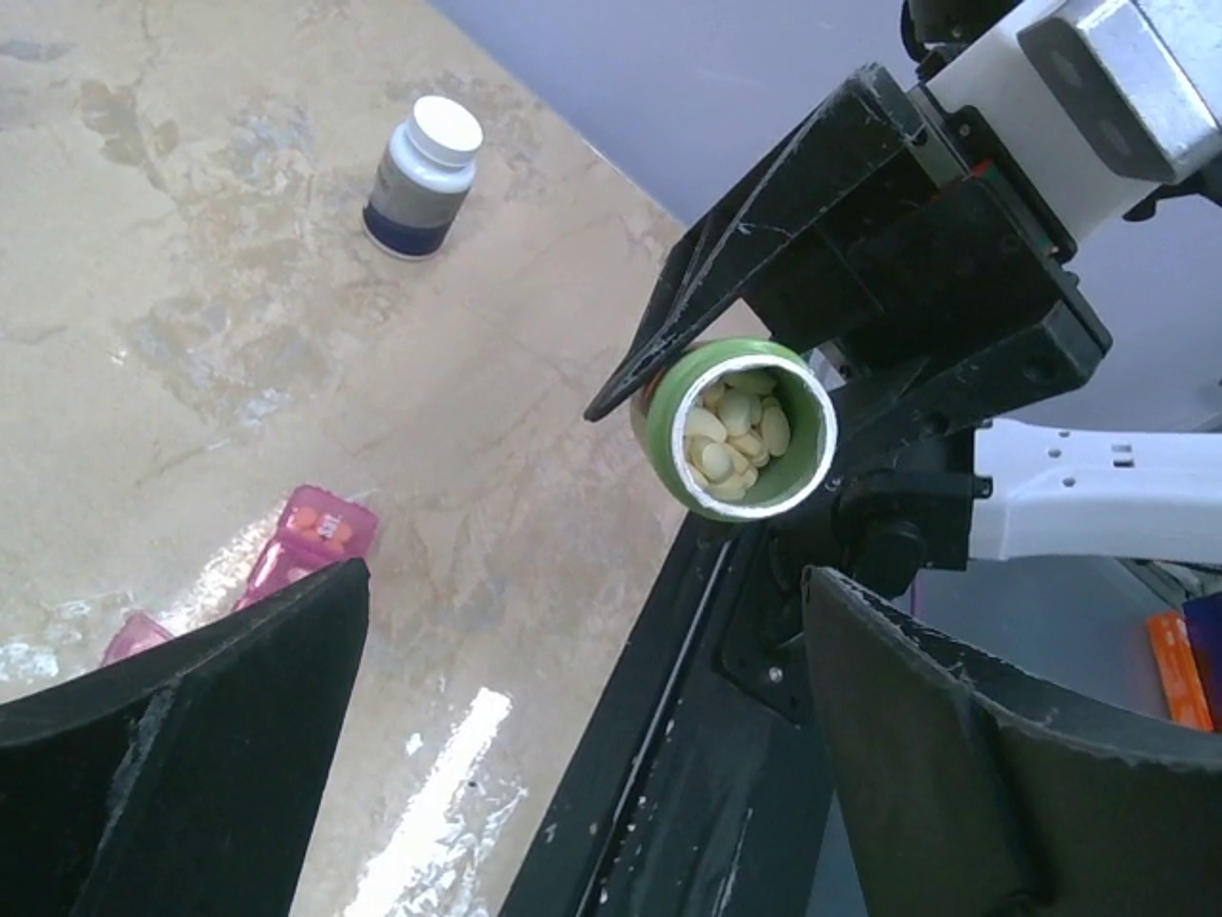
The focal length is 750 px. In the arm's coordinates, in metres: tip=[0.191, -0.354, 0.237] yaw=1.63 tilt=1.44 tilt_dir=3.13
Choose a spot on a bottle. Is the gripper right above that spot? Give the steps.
Bottle: pixel (426, 172)
Where the gripper would land: (343, 780)
Gap right in the image: about -0.031 m (measured in the arm's xy plane; from this camera angle, the point appears right of the landing spot)
Gap up in the image: about 0.293 m
Image right, in the arm's axes = (cos(yaw), sin(yaw)) = (cos(1.63), sin(1.63)) = (-0.059, 0.998)
Image up, in the arm's axes = (-sin(yaw), cos(yaw)) = (-0.998, -0.059)
Move = gap right * image right + gap up * image up = -0.031 * (-0.059, 0.998) + 0.293 * (-0.998, -0.059) = (-0.291, -0.048) m
Goal = tip + move = (0.191, -0.354) + (-0.291, -0.048) = (-0.100, -0.402) m
Length of the move = sqrt((-0.291)^2 + (-0.048)^2) = 0.295 m
Lined up (within 0.02 m)? 0.295 >= 0.02, so no
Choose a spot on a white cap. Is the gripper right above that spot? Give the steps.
White cap: pixel (443, 128)
Where the gripper would land: (343, 780)
Gap right in the image: about -0.030 m (measured in the arm's xy plane; from this camera angle, the point appears right of the landing spot)
Gap up in the image: about 0.307 m
Image right, in the arm's axes = (cos(yaw), sin(yaw)) = (cos(1.63), sin(1.63)) = (-0.059, 0.998)
Image up, in the arm's axes = (-sin(yaw), cos(yaw)) = (-0.998, -0.059)
Move = gap right * image right + gap up * image up = -0.030 * (-0.059, 0.998) + 0.307 * (-0.998, -0.059) = (-0.305, -0.048) m
Goal = tip + move = (0.191, -0.354) + (-0.305, -0.048) = (-0.114, -0.402) m
Length of the move = sqrt((-0.305)^2 + (-0.048)^2) = 0.309 m
Lined up (within 0.02 m)? 0.309 >= 0.02, so no
